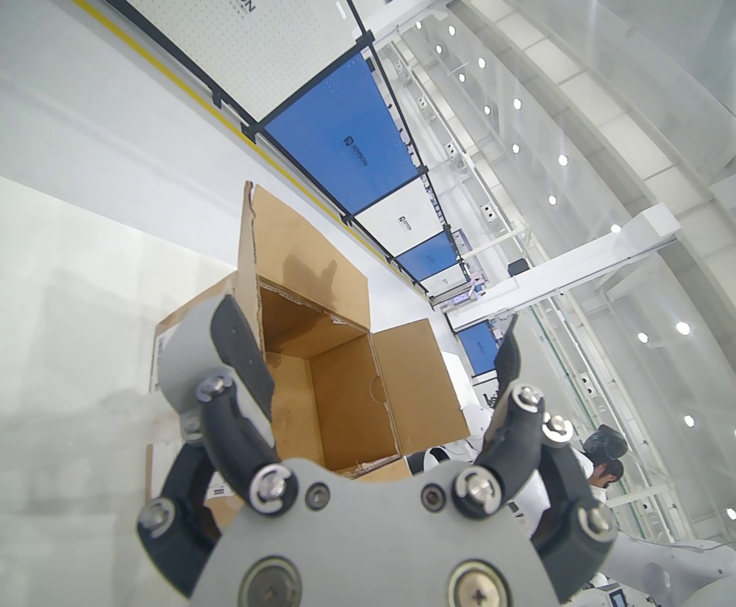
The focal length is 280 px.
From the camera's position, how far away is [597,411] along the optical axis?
241.42 inches

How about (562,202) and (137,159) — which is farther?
(562,202)

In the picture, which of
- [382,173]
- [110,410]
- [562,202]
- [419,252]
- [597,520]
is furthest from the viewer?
[562,202]

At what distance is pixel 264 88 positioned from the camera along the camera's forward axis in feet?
6.060

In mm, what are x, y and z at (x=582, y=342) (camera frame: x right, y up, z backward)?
(4879, -922, -6347)

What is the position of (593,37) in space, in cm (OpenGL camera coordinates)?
(369.9, 454.3, -411.5)

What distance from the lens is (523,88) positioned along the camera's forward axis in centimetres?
558.3

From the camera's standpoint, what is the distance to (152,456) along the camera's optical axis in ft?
0.910

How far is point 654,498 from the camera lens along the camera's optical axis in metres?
5.295

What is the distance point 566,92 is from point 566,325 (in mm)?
4898

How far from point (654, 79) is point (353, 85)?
5.053 metres

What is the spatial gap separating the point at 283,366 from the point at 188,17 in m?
2.135

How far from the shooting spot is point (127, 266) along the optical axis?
347 mm

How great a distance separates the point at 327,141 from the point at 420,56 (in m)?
6.929

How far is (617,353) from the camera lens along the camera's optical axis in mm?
6148

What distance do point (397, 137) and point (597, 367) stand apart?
6.966m

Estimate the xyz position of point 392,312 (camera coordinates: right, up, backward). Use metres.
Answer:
(0.228, -0.119, -3.678)

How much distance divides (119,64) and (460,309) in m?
6.338

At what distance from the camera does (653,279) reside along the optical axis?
5.067 meters

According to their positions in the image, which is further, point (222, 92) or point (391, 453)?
point (222, 92)

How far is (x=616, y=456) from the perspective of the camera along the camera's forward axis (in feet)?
5.095

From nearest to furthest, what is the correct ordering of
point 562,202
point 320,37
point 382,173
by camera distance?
point 320,37 → point 382,173 → point 562,202

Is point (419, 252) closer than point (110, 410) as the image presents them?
No
